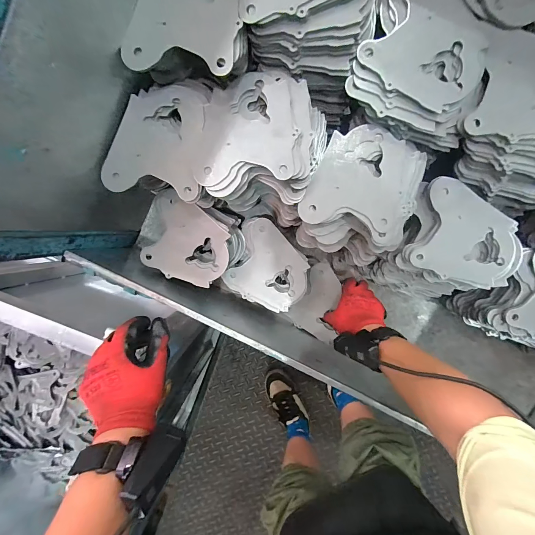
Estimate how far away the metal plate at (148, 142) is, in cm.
38.9
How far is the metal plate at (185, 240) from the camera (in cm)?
46.3
